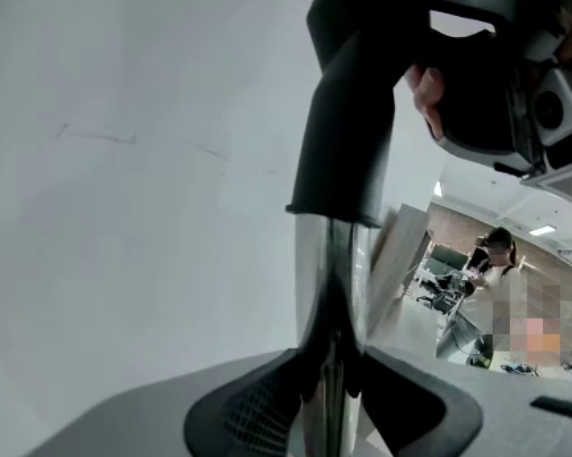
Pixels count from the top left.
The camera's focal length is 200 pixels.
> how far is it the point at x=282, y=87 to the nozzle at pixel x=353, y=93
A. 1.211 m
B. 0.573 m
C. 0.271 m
C
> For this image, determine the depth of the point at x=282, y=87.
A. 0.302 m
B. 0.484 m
A
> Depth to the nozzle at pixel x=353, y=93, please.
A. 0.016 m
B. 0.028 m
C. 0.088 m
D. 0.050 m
C
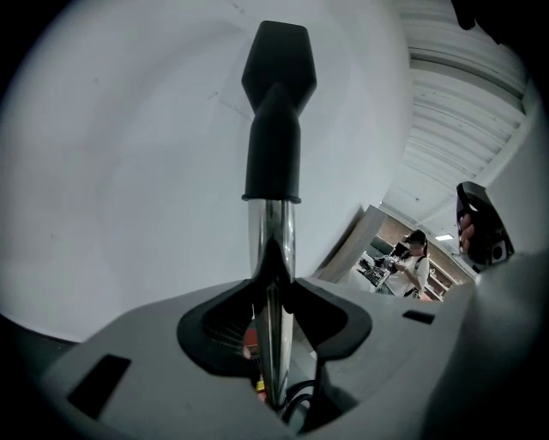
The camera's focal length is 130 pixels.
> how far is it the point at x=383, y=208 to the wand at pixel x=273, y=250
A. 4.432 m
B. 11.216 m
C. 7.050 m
C
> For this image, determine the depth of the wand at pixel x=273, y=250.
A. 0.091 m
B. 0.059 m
A
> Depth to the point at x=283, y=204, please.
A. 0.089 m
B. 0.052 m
A
